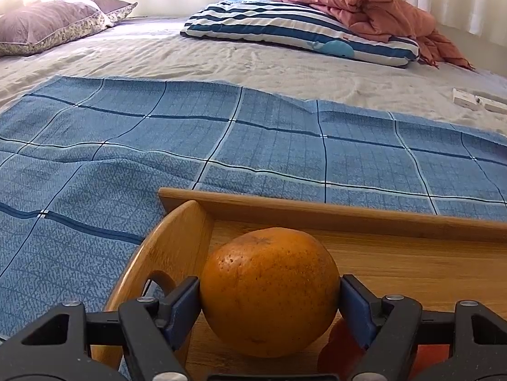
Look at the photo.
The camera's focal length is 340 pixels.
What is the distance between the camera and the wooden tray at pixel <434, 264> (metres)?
The camera is 0.238 m from the wooden tray at pixel <434, 264>.
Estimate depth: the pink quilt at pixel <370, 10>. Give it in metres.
It's 0.855 m away.
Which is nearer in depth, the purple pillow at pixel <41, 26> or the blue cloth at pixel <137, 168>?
The blue cloth.
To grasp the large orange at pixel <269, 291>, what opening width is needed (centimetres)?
I'd say 5.6 cm.
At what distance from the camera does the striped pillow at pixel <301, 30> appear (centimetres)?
Depth: 88.0 cm.
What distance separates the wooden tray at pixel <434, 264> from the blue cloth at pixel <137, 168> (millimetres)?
Roughly 257 mm in a straight line.
